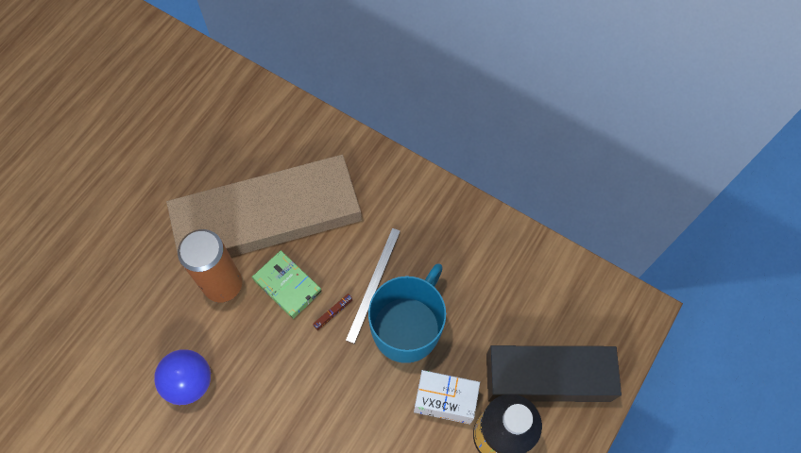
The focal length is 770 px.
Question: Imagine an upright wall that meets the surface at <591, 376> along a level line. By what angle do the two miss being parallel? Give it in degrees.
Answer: 90

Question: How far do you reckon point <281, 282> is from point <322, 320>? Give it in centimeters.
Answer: 7

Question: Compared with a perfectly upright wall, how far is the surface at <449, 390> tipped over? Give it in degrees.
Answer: 90

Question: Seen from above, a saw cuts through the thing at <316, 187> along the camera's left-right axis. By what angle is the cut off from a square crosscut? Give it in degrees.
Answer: 71

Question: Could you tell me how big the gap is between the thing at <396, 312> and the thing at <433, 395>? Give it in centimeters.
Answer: 2

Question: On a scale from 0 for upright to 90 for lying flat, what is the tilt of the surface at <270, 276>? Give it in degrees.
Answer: 90

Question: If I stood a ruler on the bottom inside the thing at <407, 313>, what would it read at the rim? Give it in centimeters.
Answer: 8

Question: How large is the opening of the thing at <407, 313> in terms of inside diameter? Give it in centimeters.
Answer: 9

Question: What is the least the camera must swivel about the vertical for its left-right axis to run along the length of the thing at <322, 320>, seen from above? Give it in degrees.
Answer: 43

